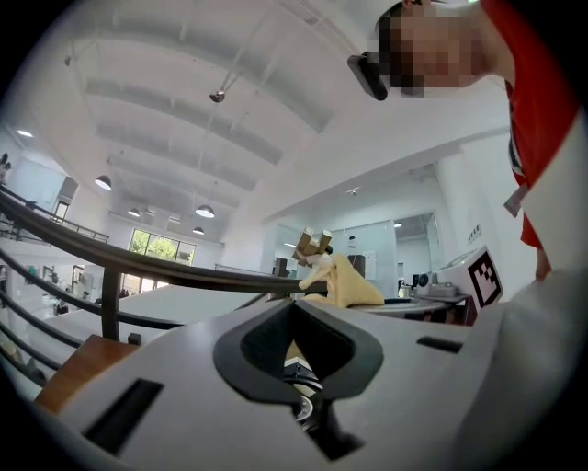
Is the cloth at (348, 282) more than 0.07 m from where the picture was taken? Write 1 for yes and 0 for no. 1
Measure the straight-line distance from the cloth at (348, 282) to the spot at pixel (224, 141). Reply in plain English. Roughly 3.85 m.
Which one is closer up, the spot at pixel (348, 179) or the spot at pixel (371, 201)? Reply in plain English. The spot at pixel (348, 179).
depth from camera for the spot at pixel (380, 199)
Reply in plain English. Depth: 3.06 m.
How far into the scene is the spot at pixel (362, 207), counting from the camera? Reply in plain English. I'd estimate 3.40 m.
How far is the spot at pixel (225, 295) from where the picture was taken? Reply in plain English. 1.85 m, roughly.
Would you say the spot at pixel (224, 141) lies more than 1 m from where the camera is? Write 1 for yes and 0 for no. 1
